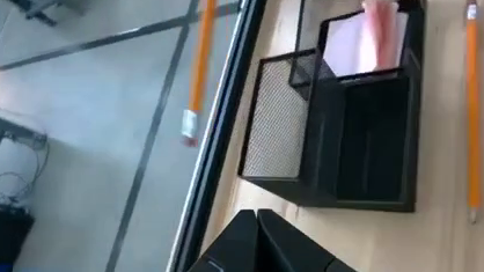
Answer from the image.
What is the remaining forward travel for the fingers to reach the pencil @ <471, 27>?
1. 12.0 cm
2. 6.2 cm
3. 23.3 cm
3
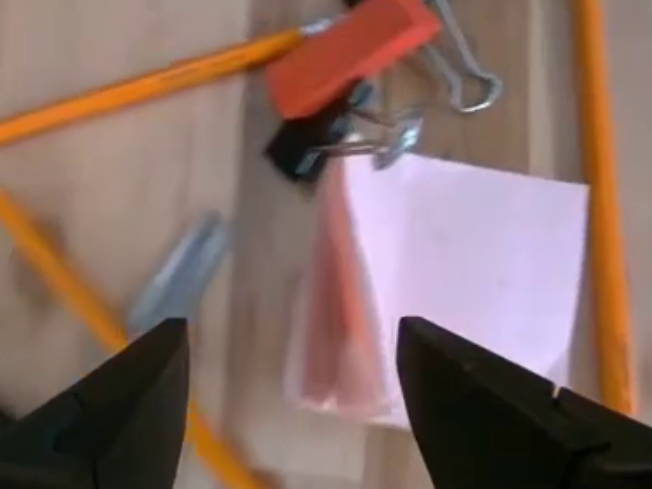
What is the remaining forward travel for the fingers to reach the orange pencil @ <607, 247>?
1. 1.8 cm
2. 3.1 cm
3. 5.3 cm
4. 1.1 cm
3
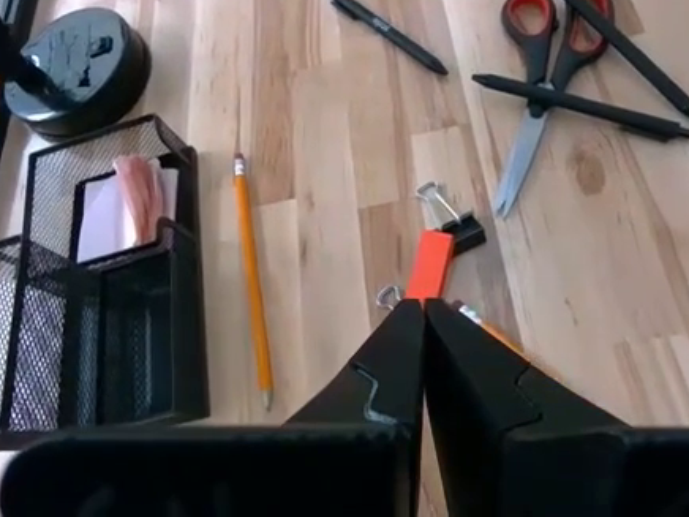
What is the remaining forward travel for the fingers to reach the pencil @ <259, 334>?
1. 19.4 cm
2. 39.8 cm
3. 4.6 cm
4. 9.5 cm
1
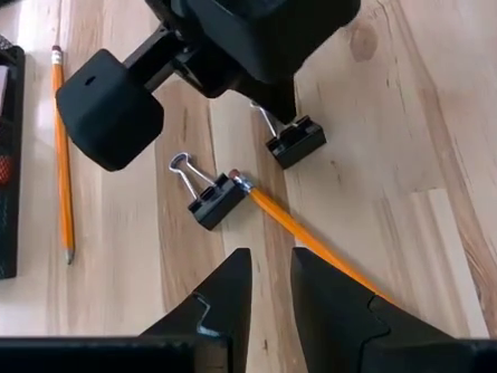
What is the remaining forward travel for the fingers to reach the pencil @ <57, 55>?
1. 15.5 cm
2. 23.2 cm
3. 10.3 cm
2
